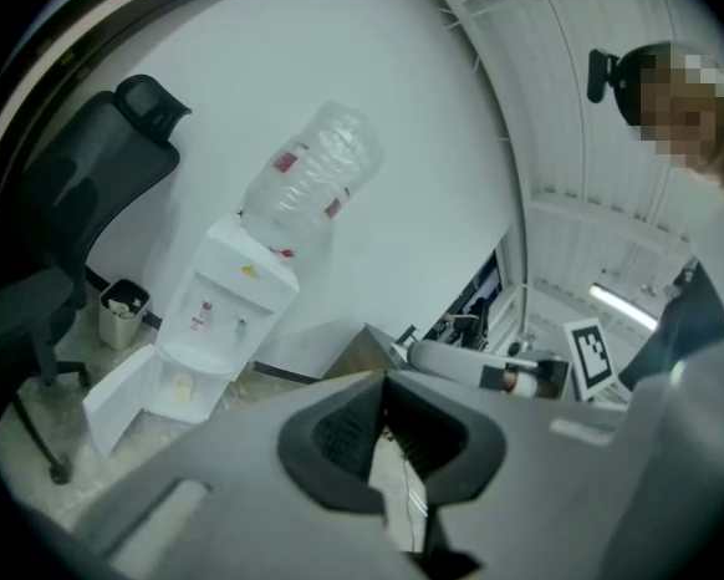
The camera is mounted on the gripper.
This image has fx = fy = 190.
How far from the camera would you say the point at [535, 252] is in m?
Answer: 1.99
From where the camera stands, is the point at [404, 179] or the point at [437, 283] closer?
Answer: point at [404, 179]
What depth would a depth sensor at the camera report for the point at [460, 250] in m?
Answer: 1.46
Find the depth of the point at [331, 215]. (Unit: m)
Answer: 0.54
Depth of the point at [436, 331] from the viewer in m?
Answer: 2.43
